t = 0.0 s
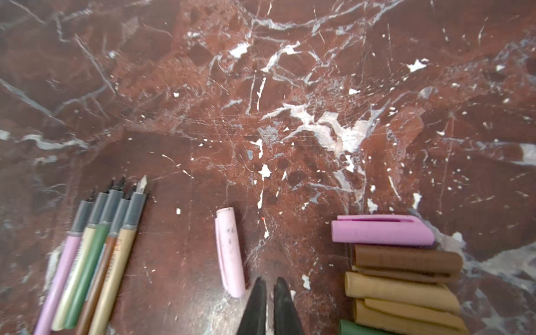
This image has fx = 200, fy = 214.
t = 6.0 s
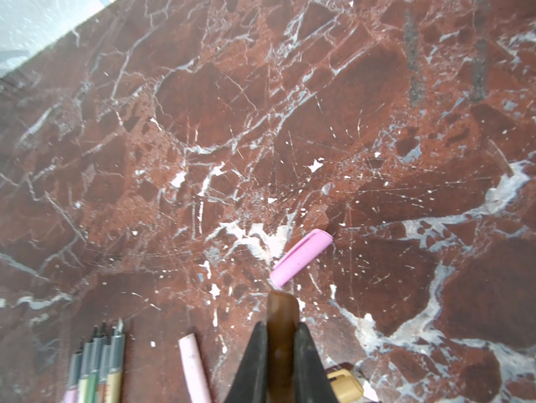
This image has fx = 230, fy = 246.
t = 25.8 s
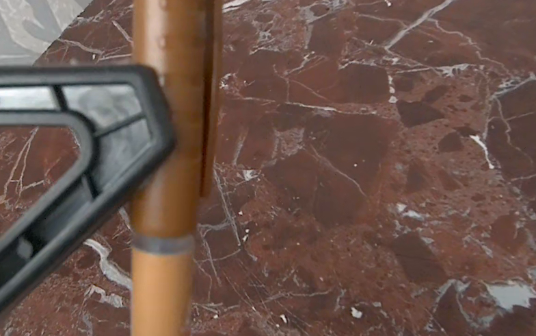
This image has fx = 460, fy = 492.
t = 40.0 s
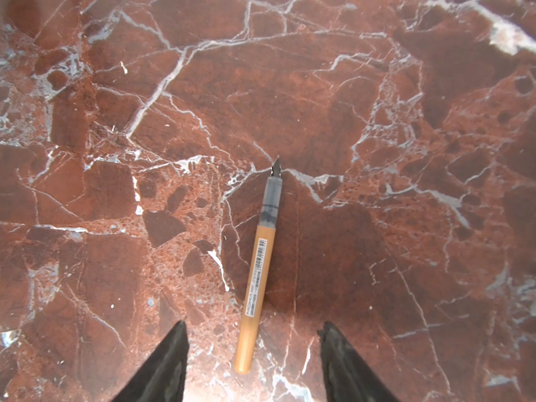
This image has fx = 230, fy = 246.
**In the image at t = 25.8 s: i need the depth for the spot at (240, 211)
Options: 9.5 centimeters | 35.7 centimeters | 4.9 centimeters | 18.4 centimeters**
35.7 centimeters

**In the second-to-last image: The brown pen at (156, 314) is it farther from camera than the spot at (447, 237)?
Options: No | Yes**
No

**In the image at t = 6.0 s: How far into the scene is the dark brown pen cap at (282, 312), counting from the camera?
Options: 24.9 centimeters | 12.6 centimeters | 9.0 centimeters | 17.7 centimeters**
9.0 centimeters

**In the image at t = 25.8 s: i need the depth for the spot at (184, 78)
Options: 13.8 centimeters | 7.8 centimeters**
7.8 centimeters

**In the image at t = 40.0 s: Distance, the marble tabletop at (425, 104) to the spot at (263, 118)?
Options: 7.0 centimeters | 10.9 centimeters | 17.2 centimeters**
10.9 centimeters

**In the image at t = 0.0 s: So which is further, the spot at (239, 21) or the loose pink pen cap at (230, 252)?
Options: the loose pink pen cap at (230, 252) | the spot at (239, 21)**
the spot at (239, 21)

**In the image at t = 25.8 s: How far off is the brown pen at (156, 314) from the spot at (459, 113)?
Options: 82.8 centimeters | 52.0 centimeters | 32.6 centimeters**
32.6 centimeters

